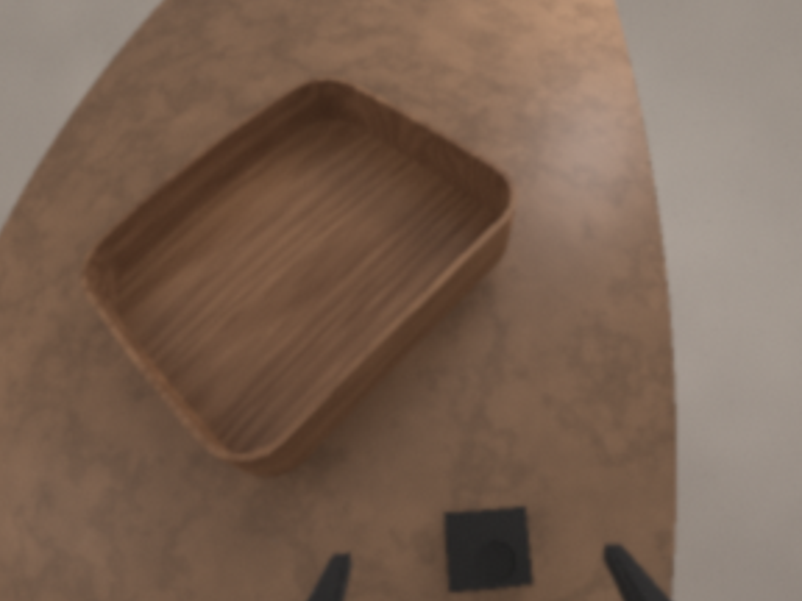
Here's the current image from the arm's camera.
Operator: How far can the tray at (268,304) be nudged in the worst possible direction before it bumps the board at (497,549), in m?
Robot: 0.105m
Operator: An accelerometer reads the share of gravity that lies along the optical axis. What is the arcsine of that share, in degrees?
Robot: 61 degrees
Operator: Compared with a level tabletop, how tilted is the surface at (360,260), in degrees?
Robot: 0 degrees
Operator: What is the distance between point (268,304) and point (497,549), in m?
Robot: 0.273m
